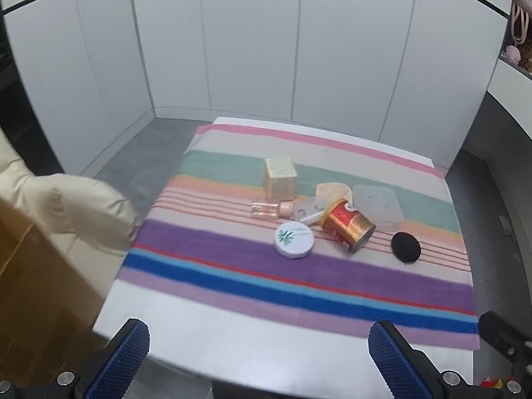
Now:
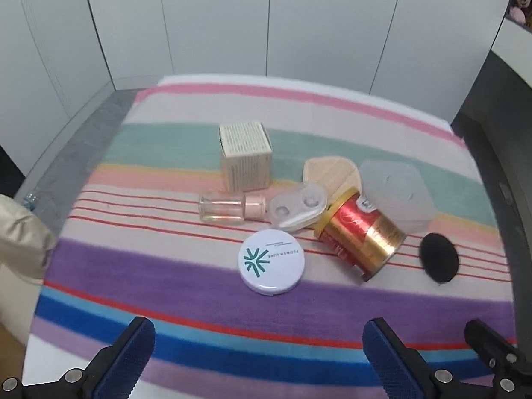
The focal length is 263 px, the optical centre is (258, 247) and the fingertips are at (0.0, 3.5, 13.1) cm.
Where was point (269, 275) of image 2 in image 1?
[292, 245]
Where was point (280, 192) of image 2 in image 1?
[300, 201]
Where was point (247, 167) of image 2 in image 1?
[281, 185]
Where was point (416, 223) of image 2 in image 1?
[387, 223]
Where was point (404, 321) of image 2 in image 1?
[377, 282]
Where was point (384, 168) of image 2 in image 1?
[369, 190]
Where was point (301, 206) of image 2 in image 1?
[312, 209]
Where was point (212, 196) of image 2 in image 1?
[259, 201]
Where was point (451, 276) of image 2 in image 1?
[413, 260]
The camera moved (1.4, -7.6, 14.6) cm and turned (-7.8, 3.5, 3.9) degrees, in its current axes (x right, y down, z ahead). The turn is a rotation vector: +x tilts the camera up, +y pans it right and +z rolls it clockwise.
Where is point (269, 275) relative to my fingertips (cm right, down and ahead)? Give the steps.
Same point in image 1: (292, 245)
Lens distortion: small
Corrected for the turn = (292, 245) rotated by (7.8, -3.5, -3.9) degrees = (275, 207)
Parallax in y = 207 - 275 = -68 px
Pixels from centre = 207 - 247 = -40 px
Depth = (focal length * move down - pixels from centre * move ahead) / parallax = (263 * (-7.6) - (-40) * 14.6) / (-68) = (-1998.8 - (-584)) / (-68) = -1414.8 / (-68) = 20.8 cm
Right of the camera = (x - centre x) * depth / focal length = (269 - 258) * 20.8 / 263 = 0.9 cm
Down from the camera = (y - centre y) * depth / focal length = (275 - 247) * 20.8 / 263 = 2.2 cm
From the fingertips = (right, down, depth) - fingertips = (0.9, 2.2, 20.8) - (0.0, 3.5, 13.1) = (0.9, -1.3, 7.7) cm
Between the fingers? no
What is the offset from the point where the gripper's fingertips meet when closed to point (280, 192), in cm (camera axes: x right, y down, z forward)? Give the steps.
Same point in image 1: (300, 201)
Lens distortion: small
Corrected for the turn = (300, 201) rotated by (7.8, -3.5, -3.9) degrees = (280, 161)
Parallax in y = 161 - 192 = -31 px
Pixels from centre = 161 - 247 = -86 px
Depth = (focal length * move down - pixels from centre * move ahead) / parallax = (263 * (-7.6) - (-86) * 14.6) / (-31) = (-1998.8 - (-1255.6)) / (-31) = -743.2 / (-31) = 24.0 cm
Right of the camera = (x - centre x) * depth / focal length = (280 - 258) * 24.0 / 263 = 2.0 cm
Down from the camera = (y - centre y) * depth / focal length = (192 - 247) * 24.0 / 263 = -5.0 cm
From the fingertips = (right, down, depth) - fingertips = (2.0, -5.0, 24.0) - (0.0, 3.5, 13.1) = (2.0, -8.5, 10.9) cm
Between the fingers? no
